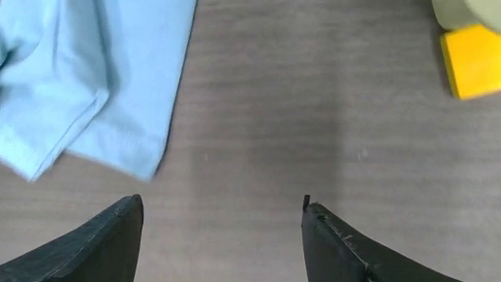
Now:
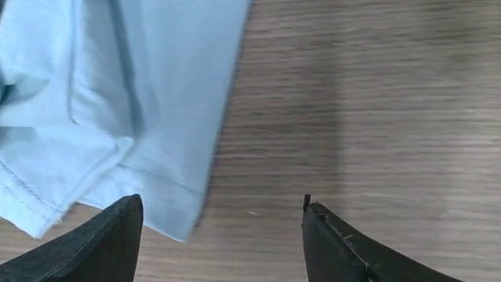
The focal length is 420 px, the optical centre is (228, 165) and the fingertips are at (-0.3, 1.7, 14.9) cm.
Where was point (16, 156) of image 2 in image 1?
[16, 111]
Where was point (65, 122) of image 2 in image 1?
[53, 80]
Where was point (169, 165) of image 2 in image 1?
[137, 117]
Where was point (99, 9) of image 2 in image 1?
out of view
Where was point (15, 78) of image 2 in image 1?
[14, 44]
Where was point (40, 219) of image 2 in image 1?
[34, 164]
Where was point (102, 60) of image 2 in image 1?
[82, 27]
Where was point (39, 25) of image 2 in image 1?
out of view
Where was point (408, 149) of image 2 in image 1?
[329, 101]
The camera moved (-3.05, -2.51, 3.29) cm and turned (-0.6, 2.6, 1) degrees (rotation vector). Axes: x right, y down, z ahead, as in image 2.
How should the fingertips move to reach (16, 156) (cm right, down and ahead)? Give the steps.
Same point in image 1: (16, 111)
Lens distortion: small
Without the rotation = (16, 111) rotated by (0.6, -2.6, -1) degrees = (-10, 109)
Disparity in y = 109 - 156 = -47 px
Pixels from centre = 109 - 165 = -56 px
Depth = (focal length * move down - pixels from centre * move ahead) / disparity = (420 * (-2.51) - (-56) * 3.29) / (-47) = (-1054.2 - (-184.24)) / (-47) = -869.96 / (-47) = 18.5 cm
Right of the camera = (x - centre x) * depth / focal length = (16 - 228) * 18.5 / 420 = -9.3 cm
Down from the camera = (y - centre y) * depth / focal length = (156 - 165) * 18.5 / 420 = -0.4 cm
Offset = (right, down, depth) - fingertips = (-9.3, -0.4, 18.5) - (-0.3, 1.7, 14.9) = (-9.0, -2.1, 3.6) cm
If I closed now, would that point be between the fingertips? no
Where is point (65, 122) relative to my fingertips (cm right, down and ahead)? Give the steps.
Same point in image 1: (53, 80)
Lens distortion: small
Without the rotation = (53, 80) rotated by (0.6, -2.6, -1) degrees = (28, 77)
Disparity in y = 77 - 122 = -45 px
Pixels from centre = 77 - 165 = -88 px
Depth = (focal length * move down - pixels from centre * move ahead) / disparity = (420 * (-2.51) - (-88) * 3.29) / (-45) = (-1054.2 - (-289.52)) / (-45) = -764.68 / (-45) = 17.0 cm
Right of the camera = (x - centre x) * depth / focal length = (65 - 228) * 17.0 / 420 = -6.6 cm
Down from the camera = (y - centre y) * depth / focal length = (122 - 165) * 17.0 / 420 = -1.7 cm
Offset = (right, down, depth) - fingertips = (-6.6, -1.7, 17.0) - (-0.3, 1.7, 14.9) = (-6.3, -3.4, 2.1) cm
If I closed now, would that point be between the fingertips? no
